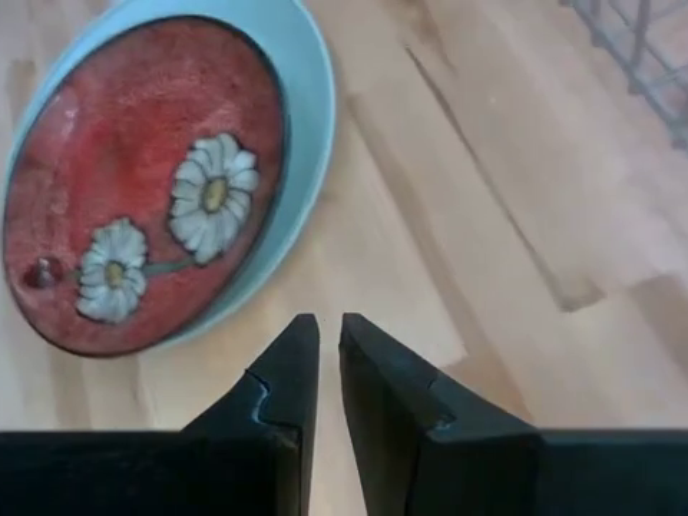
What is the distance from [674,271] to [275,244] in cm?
17.1

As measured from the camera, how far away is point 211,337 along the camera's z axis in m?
0.26

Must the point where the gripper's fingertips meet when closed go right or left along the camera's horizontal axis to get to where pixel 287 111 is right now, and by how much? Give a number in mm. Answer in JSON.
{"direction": "left", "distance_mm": 30}

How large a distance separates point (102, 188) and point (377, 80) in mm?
184

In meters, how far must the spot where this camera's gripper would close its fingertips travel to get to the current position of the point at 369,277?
0.13

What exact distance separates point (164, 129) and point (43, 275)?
0.12 m

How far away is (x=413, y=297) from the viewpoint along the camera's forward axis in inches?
9.02

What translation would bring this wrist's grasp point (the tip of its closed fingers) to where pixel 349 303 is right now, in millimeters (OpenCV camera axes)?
(2, 5, 129)

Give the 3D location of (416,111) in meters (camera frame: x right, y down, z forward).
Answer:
(0.038, -0.078, 0.252)

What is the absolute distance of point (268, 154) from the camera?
246 mm

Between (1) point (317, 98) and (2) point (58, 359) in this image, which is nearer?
(1) point (317, 98)

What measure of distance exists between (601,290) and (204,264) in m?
0.18

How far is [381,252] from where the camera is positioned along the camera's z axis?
0.24m

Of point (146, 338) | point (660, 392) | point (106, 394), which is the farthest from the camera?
point (106, 394)

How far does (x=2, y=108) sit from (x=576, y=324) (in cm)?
47.2

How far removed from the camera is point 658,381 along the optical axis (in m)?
0.19

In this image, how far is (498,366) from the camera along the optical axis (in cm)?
21.0

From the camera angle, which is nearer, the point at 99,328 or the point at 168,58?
the point at 99,328

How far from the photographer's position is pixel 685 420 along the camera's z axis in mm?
185

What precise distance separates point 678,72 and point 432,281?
0.14 meters

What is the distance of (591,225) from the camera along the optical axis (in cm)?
21.1

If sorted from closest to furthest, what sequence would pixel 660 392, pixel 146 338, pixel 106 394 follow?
pixel 660 392 < pixel 146 338 < pixel 106 394

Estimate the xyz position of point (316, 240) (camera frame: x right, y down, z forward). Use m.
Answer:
(-0.016, -0.010, 0.254)

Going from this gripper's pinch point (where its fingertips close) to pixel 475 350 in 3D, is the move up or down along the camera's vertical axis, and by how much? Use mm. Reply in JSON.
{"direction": "down", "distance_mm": 23}

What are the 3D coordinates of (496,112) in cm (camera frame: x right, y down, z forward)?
(7.4, -7.2, 23.7)

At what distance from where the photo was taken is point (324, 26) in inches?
11.26

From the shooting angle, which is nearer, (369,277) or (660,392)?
(660,392)
